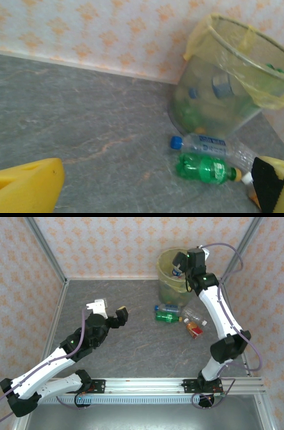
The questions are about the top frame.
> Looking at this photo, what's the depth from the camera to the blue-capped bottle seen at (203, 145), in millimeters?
474 mm
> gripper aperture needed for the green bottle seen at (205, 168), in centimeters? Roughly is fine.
6 cm
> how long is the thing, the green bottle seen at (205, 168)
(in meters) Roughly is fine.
0.15 m
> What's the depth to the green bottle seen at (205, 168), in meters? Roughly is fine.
0.43 m
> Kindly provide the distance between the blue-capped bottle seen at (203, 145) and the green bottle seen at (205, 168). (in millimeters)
59 mm
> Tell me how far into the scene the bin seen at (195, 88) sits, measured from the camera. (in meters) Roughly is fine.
0.48 m
